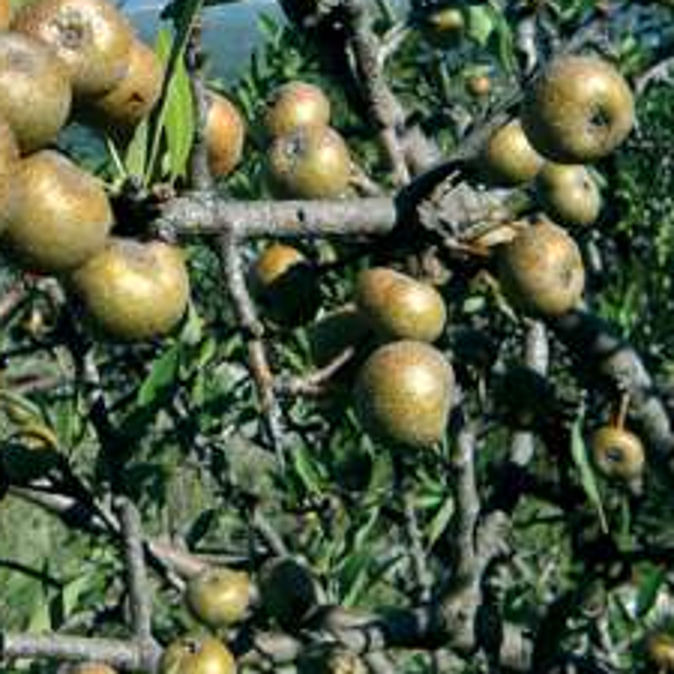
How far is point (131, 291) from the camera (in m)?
0.360
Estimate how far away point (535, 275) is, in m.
0.432
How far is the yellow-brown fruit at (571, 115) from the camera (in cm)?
39.3
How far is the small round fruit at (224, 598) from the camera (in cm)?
61.2
